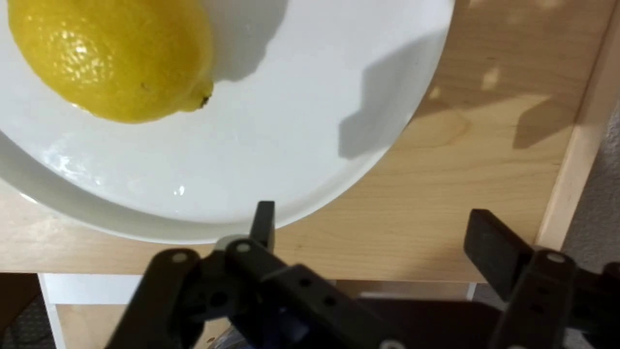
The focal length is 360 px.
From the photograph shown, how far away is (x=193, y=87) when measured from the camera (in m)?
0.137

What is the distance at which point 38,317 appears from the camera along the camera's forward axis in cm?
117.3

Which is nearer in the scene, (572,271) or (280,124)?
(572,271)

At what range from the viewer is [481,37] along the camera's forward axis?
193mm

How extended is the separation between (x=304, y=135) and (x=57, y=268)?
0.604ft

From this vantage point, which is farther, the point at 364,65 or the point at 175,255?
the point at 364,65

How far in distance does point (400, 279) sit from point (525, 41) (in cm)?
16.6

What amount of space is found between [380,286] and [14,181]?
0.247 meters

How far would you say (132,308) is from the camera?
86 mm

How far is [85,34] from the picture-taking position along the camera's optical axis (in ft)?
0.374

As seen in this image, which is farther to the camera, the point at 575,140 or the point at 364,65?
the point at 575,140

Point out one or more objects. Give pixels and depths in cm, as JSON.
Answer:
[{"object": "plate", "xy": [291, 121], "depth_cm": 19.9}]

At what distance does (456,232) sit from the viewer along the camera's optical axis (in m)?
0.236

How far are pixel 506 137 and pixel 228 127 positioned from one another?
0.165 metres

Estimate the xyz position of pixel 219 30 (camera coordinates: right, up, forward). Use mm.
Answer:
(-47, 74, 179)

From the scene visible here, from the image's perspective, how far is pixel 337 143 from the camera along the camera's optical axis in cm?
20.5

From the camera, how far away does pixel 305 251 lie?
0.778ft

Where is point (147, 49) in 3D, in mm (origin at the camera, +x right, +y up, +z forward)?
(-56, 43, 120)
